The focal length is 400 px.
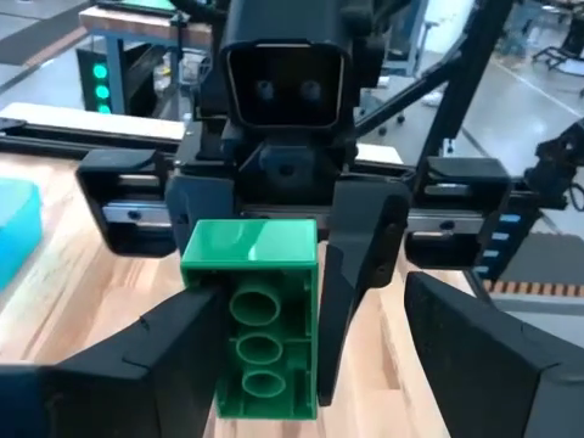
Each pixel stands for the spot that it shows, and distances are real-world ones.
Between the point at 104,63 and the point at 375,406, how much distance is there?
2.333 m

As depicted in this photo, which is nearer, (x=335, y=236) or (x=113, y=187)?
(x=335, y=236)

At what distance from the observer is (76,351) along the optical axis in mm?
361

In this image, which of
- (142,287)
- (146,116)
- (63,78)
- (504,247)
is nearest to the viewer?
(142,287)

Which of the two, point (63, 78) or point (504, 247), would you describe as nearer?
point (504, 247)

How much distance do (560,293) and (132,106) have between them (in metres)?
2.113

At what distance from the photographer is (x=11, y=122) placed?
2.087ft

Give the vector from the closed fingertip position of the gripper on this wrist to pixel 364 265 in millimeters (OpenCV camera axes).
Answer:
(18, -2, 41)

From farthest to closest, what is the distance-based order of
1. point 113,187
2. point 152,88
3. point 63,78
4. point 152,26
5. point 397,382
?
point 63,78 > point 152,88 > point 152,26 > point 397,382 > point 113,187

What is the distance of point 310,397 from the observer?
4.67 inches

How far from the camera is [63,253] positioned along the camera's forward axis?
1.498ft

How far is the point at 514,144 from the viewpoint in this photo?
2.859 meters

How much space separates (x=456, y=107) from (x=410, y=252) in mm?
483

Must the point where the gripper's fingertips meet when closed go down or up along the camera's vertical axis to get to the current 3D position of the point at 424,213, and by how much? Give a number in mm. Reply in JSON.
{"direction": "up", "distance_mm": 23}

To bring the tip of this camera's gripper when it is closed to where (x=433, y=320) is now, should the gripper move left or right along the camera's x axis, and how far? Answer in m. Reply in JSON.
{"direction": "right", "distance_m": 0.023}

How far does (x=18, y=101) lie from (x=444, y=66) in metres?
2.782

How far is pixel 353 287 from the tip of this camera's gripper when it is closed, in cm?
3.2

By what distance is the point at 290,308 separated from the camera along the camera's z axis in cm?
10.5

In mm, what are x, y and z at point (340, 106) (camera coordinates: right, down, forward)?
(20, -46, 163)

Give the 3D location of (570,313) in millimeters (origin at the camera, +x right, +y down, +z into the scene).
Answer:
(1243, 422, 1747)

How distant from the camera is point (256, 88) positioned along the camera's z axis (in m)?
0.159

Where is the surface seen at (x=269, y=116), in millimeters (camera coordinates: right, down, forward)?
(-10, -44, 168)

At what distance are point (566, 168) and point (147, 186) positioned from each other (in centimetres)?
73.3

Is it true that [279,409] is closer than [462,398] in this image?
No

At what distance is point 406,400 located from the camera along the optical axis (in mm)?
370

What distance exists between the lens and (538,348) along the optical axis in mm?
66

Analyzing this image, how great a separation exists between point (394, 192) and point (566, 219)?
276.2 cm
